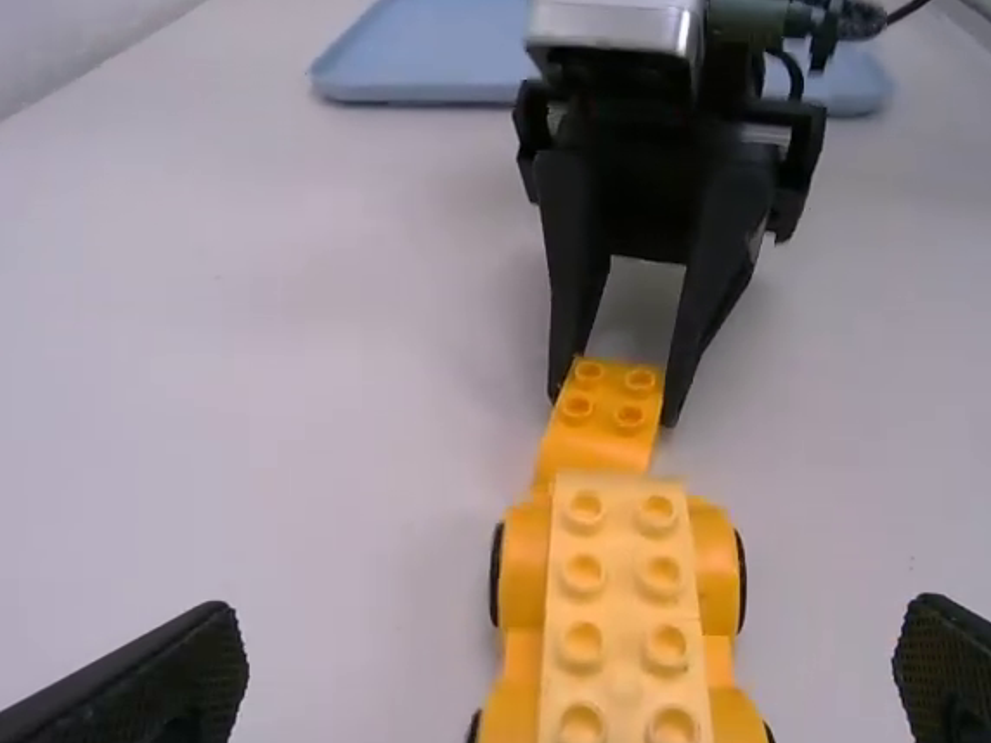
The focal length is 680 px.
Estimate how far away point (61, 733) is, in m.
0.062
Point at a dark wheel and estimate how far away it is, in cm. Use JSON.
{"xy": [498, 532], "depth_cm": 16.8}
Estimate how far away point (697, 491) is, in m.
0.210
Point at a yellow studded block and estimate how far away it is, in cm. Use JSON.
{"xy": [626, 714], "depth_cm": 12.2}
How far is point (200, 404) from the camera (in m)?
0.237
